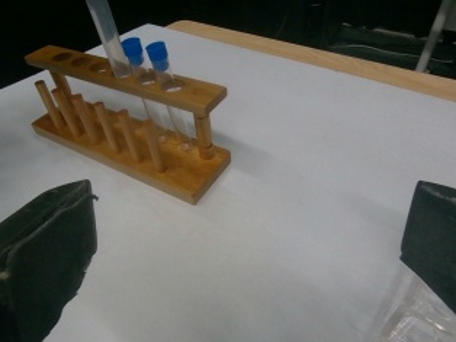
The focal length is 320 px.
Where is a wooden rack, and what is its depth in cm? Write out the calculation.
Pixel: (116, 144)
Edge pixels: (43, 103), (224, 149)
Size in pixels = √((224 - 43)² + (149 - 103)²) = 187 px
Real size ≈ 20.6 cm
Depth = focal length × real size / size in pixels = 320 × 20.6 / 187 = 35.3 cm
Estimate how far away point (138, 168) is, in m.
0.31
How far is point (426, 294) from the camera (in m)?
0.21
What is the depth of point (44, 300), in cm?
6.4
